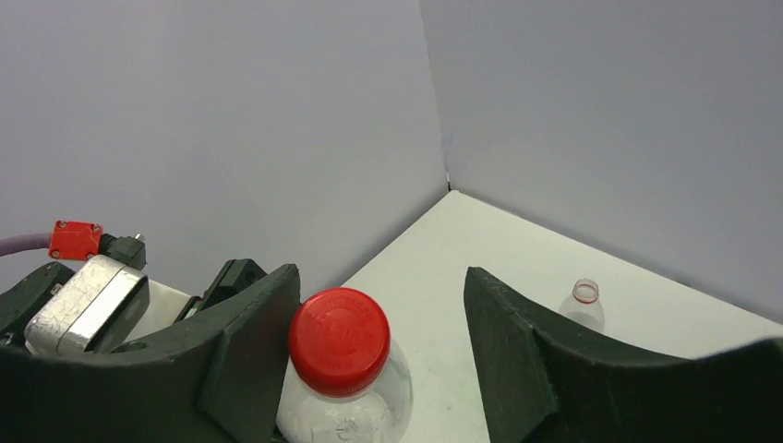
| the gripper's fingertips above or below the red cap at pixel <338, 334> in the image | above |
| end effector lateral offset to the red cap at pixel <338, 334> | left by 0.5 inches |
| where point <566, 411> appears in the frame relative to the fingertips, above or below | below |
